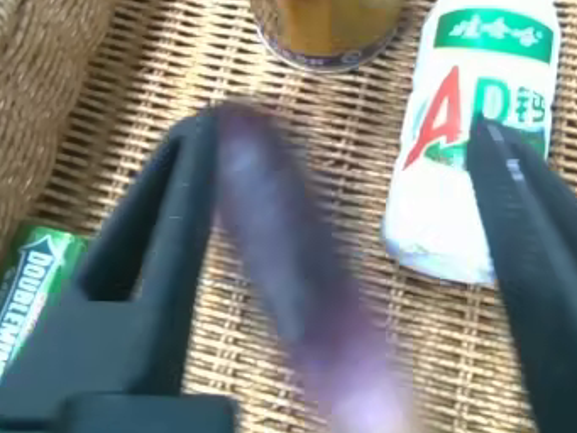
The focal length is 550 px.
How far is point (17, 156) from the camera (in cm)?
19.2
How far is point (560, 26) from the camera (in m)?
0.25
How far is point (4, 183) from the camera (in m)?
0.19
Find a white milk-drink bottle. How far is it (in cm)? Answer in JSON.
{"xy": [491, 32], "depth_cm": 18.9}
